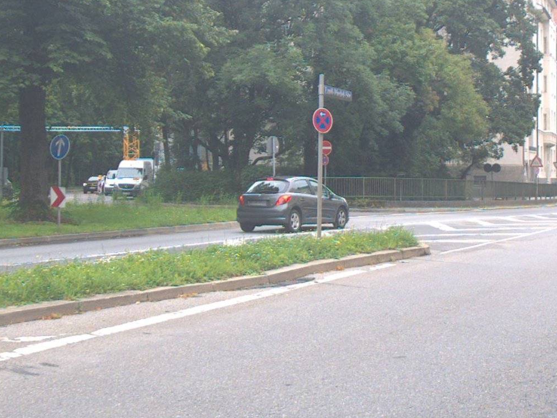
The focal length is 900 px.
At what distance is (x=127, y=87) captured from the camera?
2595 centimetres

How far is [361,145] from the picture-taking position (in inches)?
1941

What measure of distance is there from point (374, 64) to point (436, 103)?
25.5 ft

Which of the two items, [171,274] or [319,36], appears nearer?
[171,274]

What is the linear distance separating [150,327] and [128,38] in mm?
17335

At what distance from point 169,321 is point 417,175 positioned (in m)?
43.7

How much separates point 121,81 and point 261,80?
43.5 ft

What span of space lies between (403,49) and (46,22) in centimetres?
2377

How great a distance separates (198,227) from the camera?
26061mm

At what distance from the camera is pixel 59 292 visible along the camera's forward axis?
9.63 metres

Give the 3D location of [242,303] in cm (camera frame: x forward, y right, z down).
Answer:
(1052, -41, 104)

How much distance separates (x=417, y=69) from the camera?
43.4m

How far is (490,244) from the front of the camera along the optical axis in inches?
815

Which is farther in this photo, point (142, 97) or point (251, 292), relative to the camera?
point (142, 97)

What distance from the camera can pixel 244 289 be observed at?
11.7 m

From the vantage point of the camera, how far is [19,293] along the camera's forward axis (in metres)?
9.31

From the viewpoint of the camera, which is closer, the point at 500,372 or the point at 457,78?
the point at 500,372

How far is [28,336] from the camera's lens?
824cm

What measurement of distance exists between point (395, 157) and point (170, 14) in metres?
28.3

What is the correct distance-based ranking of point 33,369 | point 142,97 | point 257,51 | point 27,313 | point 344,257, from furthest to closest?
1. point 257,51
2. point 142,97
3. point 344,257
4. point 27,313
5. point 33,369

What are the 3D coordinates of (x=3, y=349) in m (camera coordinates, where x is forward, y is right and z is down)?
(7.62, -2.32, 1.13)

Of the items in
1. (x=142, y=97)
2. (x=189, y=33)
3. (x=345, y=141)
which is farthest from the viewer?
(x=345, y=141)

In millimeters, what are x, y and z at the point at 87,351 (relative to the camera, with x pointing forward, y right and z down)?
(7641, -1615, 1144)
